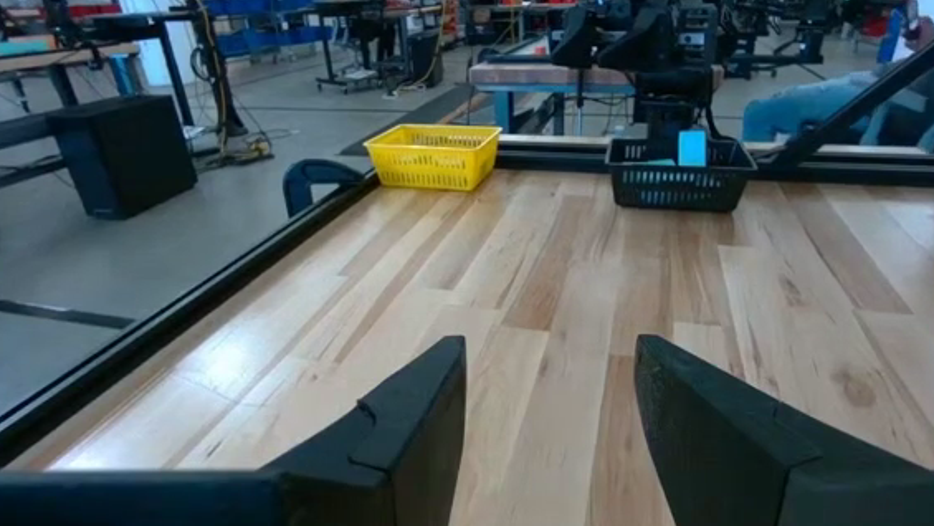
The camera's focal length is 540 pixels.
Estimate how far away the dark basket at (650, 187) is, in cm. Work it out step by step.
Actual size ≈ 13.7 cm
Edge pixels: (612, 175), (748, 175)
Size in the image = 748 − 612 = 136 px
Distance from the camera = focal length × actual size / size in the image = 540 × 13.7 / 136 = 54.4 cm
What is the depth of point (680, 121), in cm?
67.1
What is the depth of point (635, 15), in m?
0.563
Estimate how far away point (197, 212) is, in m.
2.990
